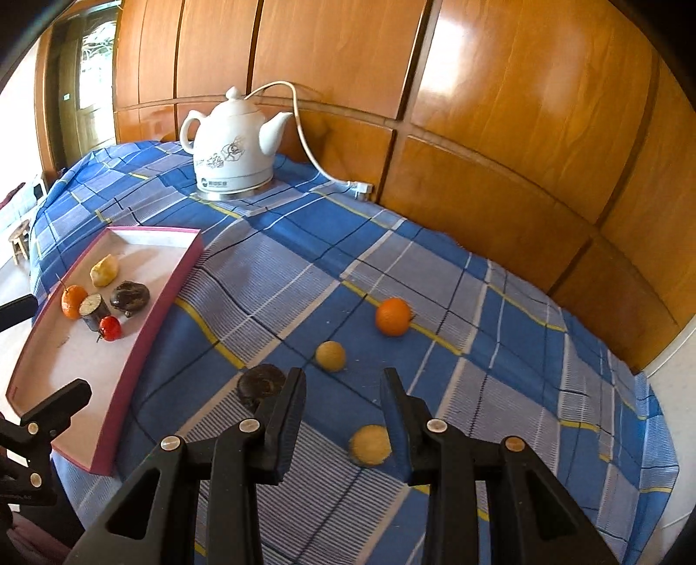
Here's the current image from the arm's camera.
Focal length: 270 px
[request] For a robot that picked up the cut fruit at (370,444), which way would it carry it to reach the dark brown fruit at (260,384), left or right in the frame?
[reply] left
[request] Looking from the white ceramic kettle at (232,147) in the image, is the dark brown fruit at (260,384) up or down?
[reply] down
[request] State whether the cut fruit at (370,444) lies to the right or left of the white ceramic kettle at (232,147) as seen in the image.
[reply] right
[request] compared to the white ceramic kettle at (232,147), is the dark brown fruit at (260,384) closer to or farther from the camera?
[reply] closer
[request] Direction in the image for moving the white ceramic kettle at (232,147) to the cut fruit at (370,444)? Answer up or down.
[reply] down
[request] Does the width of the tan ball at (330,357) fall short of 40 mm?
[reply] yep
